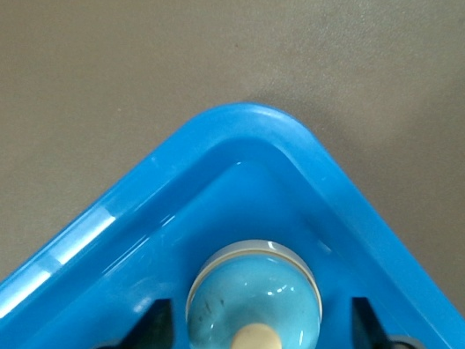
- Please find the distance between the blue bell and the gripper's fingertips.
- 0.031 m
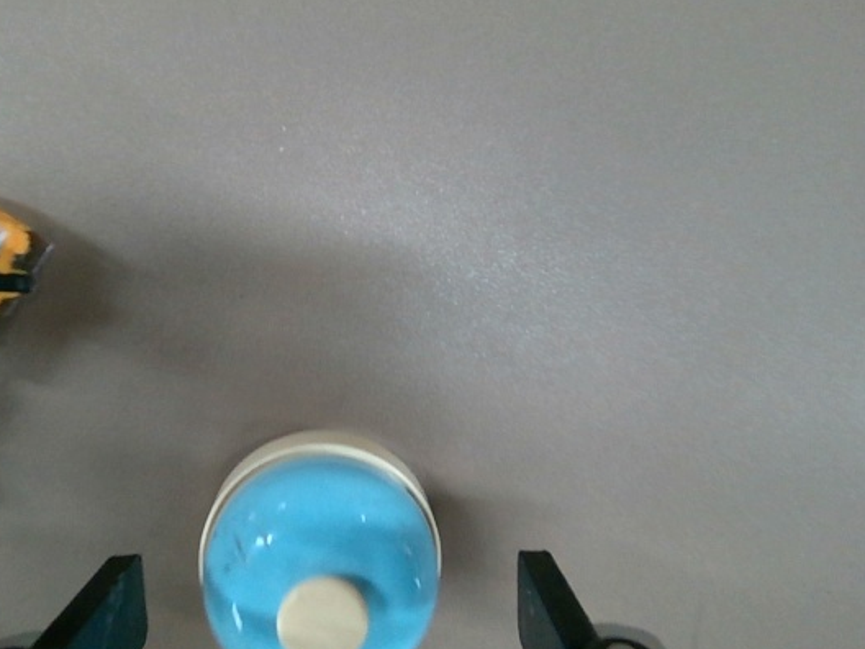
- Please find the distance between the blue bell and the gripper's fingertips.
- 0.028 m
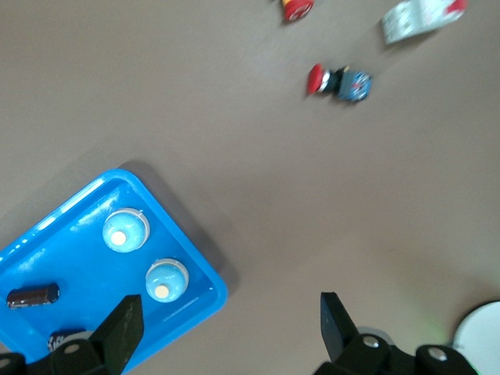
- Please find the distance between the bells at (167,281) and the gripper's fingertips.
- 0.305 m
